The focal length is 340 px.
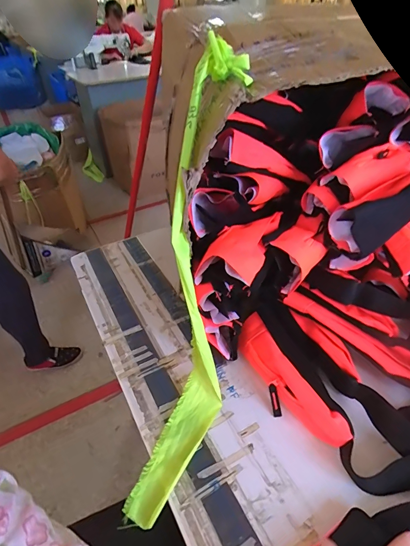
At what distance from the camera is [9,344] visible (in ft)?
4.456

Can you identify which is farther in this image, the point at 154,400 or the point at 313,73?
the point at 154,400

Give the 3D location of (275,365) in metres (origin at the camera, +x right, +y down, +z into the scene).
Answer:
(0.107, 0.139, 0.503)

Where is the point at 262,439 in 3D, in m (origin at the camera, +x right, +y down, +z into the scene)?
(0.081, 0.232, 0.467)

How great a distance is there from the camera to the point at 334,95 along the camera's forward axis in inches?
24.69

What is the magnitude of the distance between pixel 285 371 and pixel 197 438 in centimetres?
15.5

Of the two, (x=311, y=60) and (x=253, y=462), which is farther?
(x=253, y=462)

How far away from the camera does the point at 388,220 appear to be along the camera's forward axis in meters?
0.459

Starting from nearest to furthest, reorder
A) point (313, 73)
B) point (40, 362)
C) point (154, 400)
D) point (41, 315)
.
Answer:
point (313, 73) < point (154, 400) < point (40, 362) < point (41, 315)

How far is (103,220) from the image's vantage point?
2.403 meters

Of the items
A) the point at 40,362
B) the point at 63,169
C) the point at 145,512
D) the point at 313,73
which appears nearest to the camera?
the point at 313,73

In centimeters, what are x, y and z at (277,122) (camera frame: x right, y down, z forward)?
(13.9, -28.7, 63.7)

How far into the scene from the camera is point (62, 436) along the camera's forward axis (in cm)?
119.2

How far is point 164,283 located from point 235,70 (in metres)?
0.441

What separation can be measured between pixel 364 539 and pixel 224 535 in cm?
15.5

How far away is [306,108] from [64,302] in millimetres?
1370

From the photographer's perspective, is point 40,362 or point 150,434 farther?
point 40,362

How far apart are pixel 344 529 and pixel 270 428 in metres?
0.137

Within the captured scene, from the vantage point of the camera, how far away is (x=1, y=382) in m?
1.404

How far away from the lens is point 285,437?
465mm

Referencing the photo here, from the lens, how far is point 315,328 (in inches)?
21.61

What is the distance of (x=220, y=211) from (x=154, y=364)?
278 mm

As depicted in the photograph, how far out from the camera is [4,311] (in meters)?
1.239
